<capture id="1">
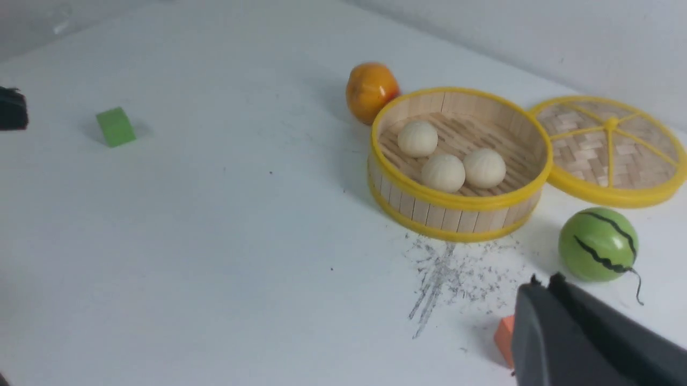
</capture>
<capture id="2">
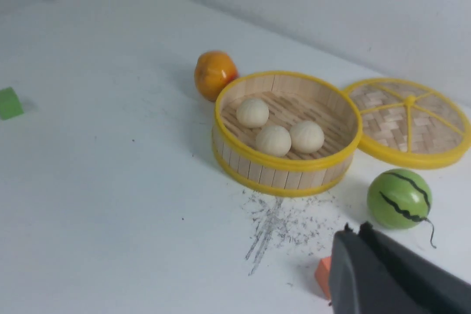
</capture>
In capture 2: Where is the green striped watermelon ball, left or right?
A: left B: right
B
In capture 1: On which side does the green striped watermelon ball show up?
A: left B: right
B
